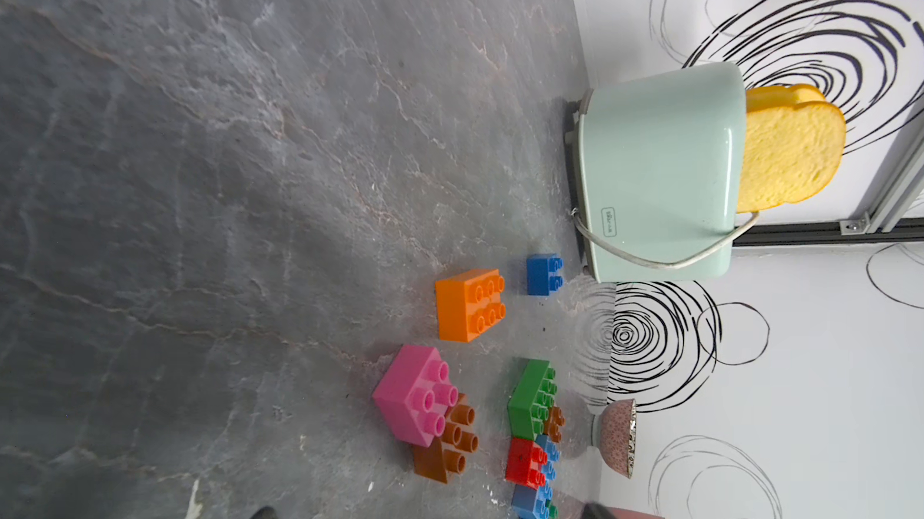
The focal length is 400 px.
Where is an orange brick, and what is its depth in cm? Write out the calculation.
Location: (470, 301)
Opposite edges: (468, 271), (474, 338)
Size in the image = sqrt((474 - 468)^2 + (338 - 271)^2) = 67 px
True size: about 3.5 cm
Depth = focal length * true size / size in the image = 400 * 3.5 / 67 = 20.9 cm
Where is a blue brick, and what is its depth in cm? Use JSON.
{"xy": [545, 265], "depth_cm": 34.7}
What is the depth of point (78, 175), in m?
0.089
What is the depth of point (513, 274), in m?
0.326
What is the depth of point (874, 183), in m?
0.649
